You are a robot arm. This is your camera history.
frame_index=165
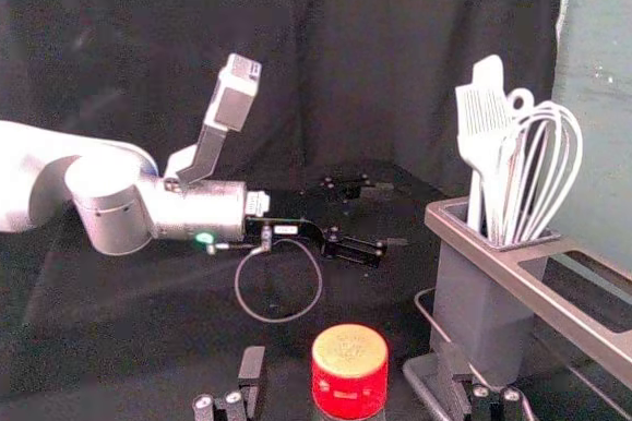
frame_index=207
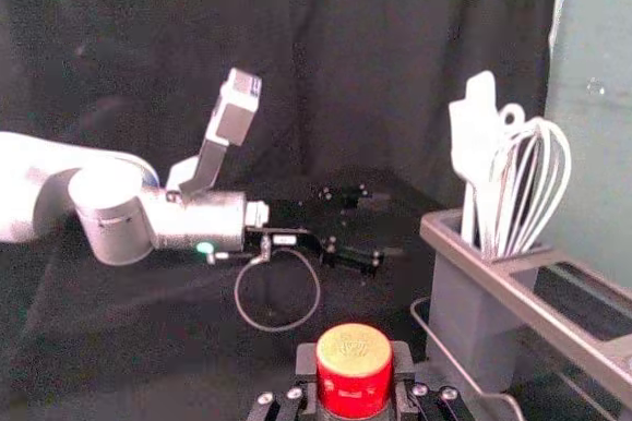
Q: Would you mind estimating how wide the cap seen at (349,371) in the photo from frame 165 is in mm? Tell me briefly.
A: About 28 millimetres across.
